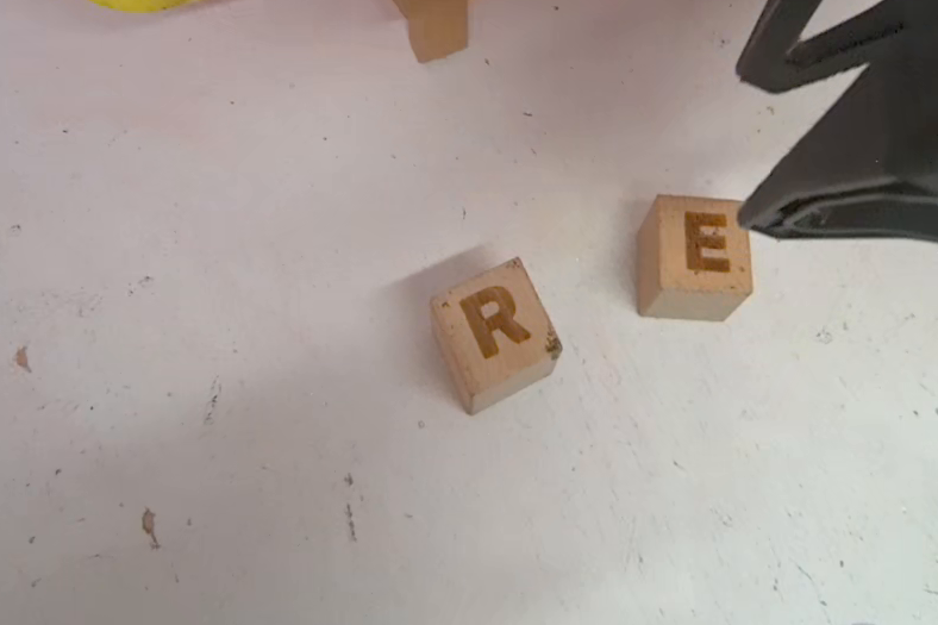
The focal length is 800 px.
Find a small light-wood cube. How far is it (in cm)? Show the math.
Pixel: (498, 341)
Edge pixels: (467, 281), (520, 389)
Span in pixels = √((520 - 467)² + (389 - 281)²) = 120 px
Real span ≈ 3.3 cm
Depth = focal length × real span / span in pixels = 800 × 3.3 / 120 = 22.0 cm
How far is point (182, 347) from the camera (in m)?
0.246
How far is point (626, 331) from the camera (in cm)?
26.3
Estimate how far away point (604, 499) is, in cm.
24.3
